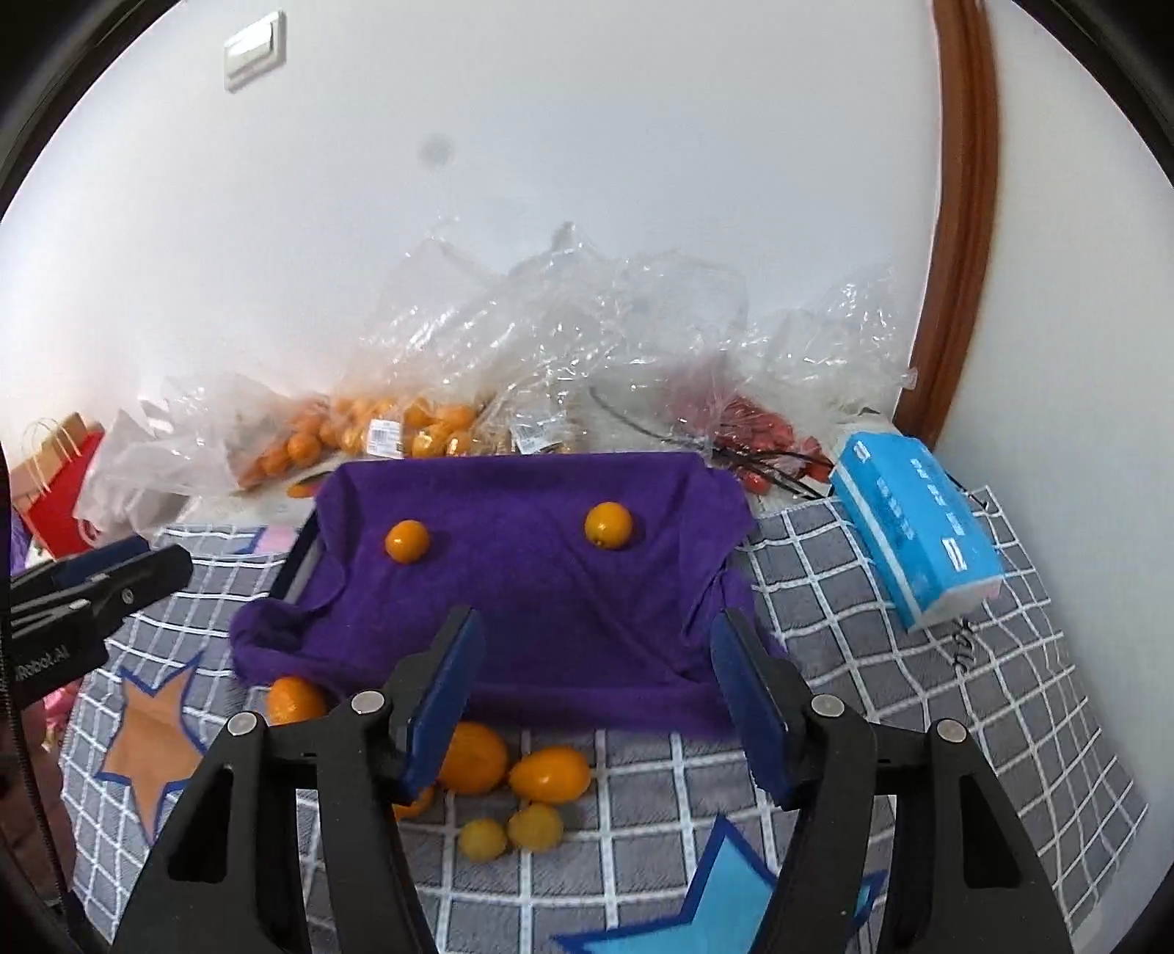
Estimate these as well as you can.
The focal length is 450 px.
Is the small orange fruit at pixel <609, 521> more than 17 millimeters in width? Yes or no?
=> yes
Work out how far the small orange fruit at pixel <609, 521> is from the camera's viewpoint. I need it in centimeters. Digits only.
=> 32.0
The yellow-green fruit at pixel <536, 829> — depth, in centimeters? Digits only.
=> 17.8
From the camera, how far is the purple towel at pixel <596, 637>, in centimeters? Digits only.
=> 27.9
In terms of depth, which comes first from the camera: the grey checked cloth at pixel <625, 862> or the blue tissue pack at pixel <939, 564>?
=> grey checked cloth
